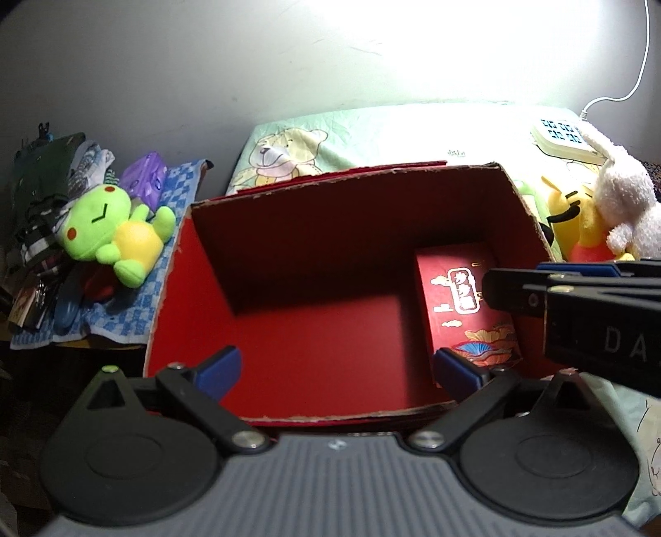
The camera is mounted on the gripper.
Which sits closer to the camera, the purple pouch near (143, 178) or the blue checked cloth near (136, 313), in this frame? The blue checked cloth.
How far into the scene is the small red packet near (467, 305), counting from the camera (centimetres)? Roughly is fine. About 25cm.
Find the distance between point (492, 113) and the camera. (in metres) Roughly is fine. About 0.51m.
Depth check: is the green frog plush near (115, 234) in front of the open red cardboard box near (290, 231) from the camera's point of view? No.
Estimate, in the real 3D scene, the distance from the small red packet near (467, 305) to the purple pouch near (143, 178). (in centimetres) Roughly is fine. About 56cm.
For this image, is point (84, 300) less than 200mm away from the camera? No.
